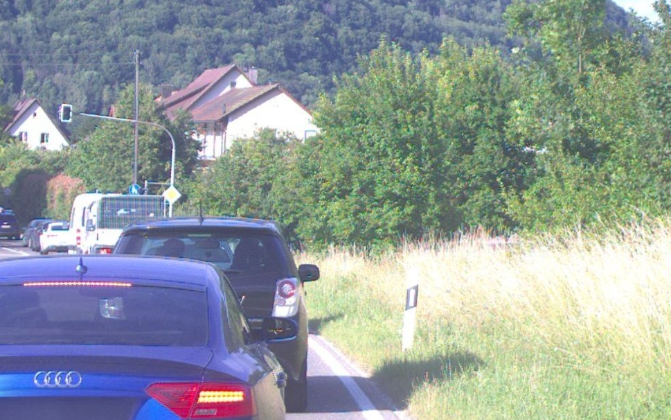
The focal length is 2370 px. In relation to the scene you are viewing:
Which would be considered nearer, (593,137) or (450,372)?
(450,372)

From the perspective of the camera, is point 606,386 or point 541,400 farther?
point 606,386

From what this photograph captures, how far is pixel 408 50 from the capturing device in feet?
225

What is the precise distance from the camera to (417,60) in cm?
6809

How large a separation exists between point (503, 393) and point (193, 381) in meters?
9.39

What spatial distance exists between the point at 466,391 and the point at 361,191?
4998cm

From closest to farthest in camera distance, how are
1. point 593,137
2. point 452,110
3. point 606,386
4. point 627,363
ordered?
point 606,386
point 627,363
point 593,137
point 452,110

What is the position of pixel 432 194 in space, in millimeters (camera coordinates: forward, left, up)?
(67965, -2781, 439)

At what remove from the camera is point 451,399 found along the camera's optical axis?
19290 millimetres

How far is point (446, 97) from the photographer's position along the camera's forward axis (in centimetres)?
6865

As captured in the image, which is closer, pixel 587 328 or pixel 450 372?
pixel 450 372

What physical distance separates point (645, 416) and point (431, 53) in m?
51.7

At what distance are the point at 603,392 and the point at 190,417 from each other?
9052 millimetres

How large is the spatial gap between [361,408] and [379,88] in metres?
49.3

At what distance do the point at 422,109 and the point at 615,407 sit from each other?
50.8 meters

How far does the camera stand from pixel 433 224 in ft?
227

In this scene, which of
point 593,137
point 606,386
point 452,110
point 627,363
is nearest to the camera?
point 606,386

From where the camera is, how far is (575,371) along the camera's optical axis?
20518 mm

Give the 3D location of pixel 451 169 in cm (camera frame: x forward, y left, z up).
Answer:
(6735, -328, 113)

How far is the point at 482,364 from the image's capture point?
21.8 meters

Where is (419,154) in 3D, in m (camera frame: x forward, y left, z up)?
(67.36, -2.40, 1.56)

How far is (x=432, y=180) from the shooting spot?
67.0 m

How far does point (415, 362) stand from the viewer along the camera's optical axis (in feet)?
76.6
